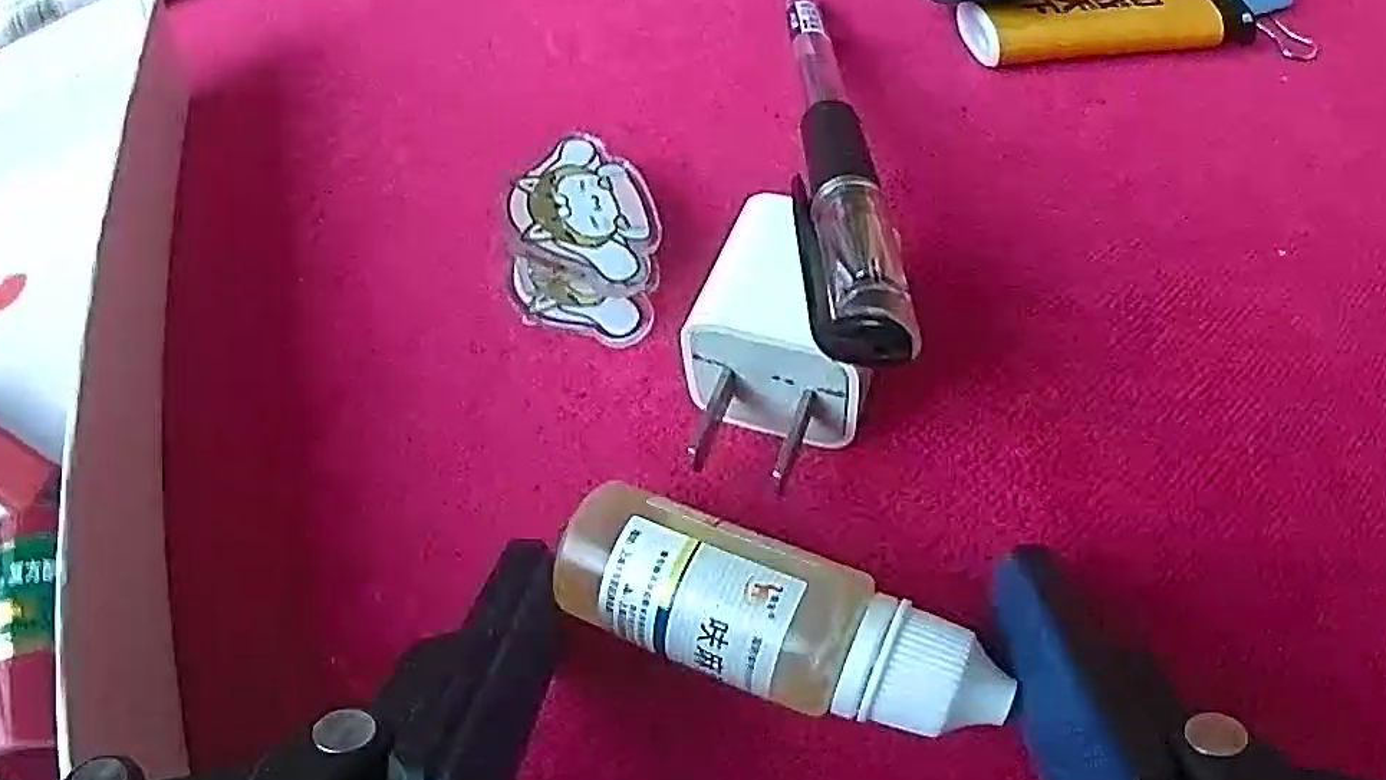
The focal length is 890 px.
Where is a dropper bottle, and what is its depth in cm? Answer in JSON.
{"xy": [773, 627], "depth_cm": 10.1}
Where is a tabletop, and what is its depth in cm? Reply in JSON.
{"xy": [1218, 418], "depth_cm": 13.7}
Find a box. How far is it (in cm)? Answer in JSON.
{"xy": [127, 332], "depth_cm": 12.9}
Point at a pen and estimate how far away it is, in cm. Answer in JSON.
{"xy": [845, 181], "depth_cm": 12.3}
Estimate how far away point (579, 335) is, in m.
0.15
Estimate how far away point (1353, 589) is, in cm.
11.6
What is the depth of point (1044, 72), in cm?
19.7
